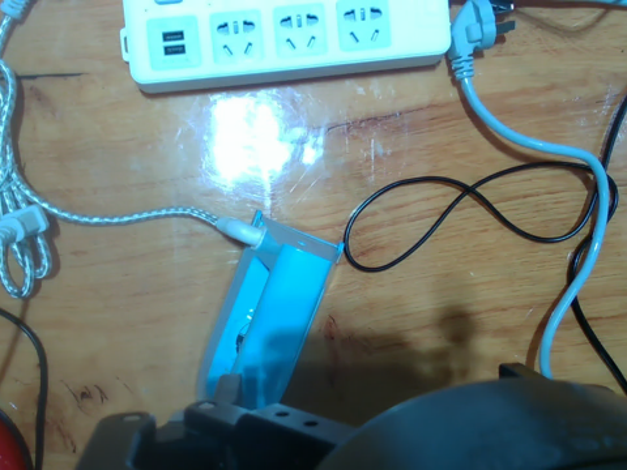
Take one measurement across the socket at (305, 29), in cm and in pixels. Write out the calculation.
Actual size ≈ 3.2 cm
Edge pixels: (276, 33), (324, 28)
Size in pixels = √((324 − 276)² + (33 − 28)²) = 48 px
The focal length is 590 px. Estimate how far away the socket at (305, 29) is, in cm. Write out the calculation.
Depth = focal length × actual size / size in pixels = 590 × 3.2 / 48 = 39.3 cm
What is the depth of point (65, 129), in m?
0.423
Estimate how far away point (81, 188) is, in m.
0.424
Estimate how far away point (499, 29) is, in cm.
40.4
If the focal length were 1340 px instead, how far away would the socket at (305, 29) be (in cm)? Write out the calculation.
Depth = focal length × actual size / size in pixels = 1340 × 3.2 / 48 = 89.3 cm
